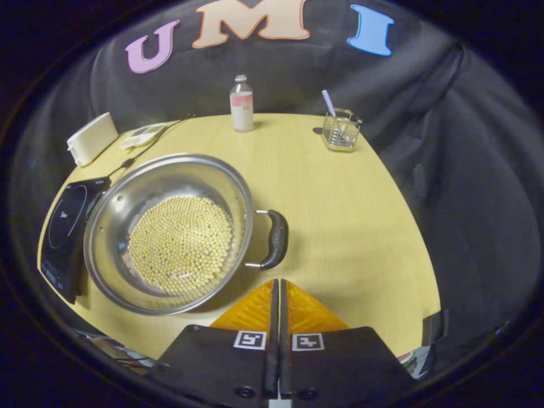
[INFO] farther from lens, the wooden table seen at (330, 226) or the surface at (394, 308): wooden table seen at (330, 226)
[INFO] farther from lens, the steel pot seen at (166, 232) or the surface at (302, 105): surface at (302, 105)
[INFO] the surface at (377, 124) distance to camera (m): 0.583
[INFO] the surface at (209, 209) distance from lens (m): 0.297
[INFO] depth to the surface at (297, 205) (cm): 30.5
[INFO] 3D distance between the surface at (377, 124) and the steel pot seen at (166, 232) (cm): 79.7
